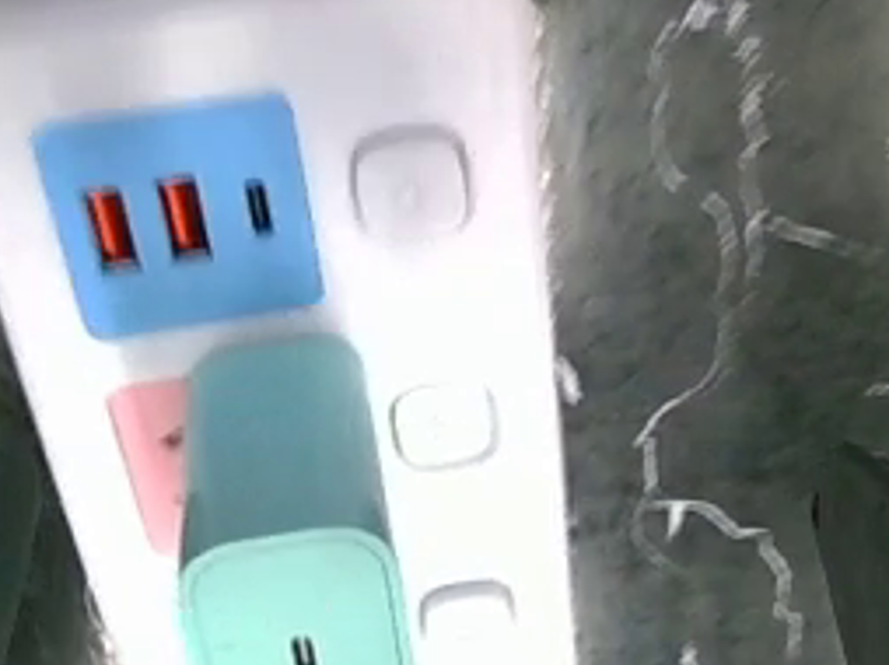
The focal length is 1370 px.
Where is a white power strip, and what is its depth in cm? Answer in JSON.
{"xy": [246, 134], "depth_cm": 18.0}
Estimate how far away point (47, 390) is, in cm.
19.6
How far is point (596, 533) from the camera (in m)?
0.27
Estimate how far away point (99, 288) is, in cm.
18.9
